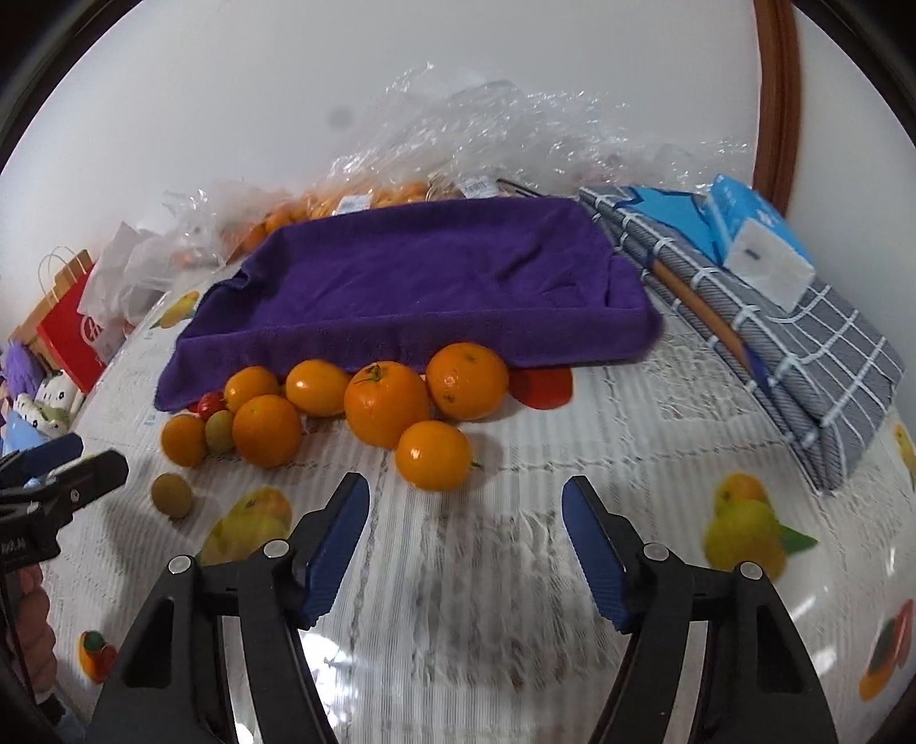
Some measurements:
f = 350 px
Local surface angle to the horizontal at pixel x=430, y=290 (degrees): 3 degrees
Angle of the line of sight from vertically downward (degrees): 47 degrees
